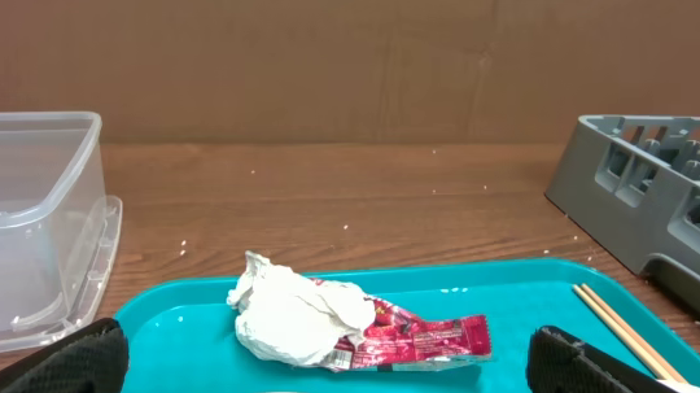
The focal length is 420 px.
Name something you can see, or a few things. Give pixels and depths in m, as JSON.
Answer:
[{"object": "red wrapper", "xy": [425, 339], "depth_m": 0.283}, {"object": "crumpled tissue", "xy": [296, 315], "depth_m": 0.271}]

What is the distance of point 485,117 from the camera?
2.165 feet

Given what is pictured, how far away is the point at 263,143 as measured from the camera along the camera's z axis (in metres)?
0.604

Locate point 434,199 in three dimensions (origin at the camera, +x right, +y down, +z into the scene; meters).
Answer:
(0.101, 0.003, 0.510)

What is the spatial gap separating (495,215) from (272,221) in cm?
25.3

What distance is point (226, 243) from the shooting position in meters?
0.398

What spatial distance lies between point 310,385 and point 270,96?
410 mm

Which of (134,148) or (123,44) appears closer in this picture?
(123,44)

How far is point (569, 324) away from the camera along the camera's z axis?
1.133 feet

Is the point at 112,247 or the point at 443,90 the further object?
the point at 443,90

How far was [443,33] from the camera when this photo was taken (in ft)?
1.902

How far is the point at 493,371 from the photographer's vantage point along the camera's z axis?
0.973ft

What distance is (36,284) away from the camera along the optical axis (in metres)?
0.263

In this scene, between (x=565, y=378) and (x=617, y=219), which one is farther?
(x=617, y=219)

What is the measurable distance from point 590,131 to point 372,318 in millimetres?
356

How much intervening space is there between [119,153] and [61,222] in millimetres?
297

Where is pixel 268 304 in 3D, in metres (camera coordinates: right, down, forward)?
(-0.053, 0.070, 0.273)

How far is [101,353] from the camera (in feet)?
0.273
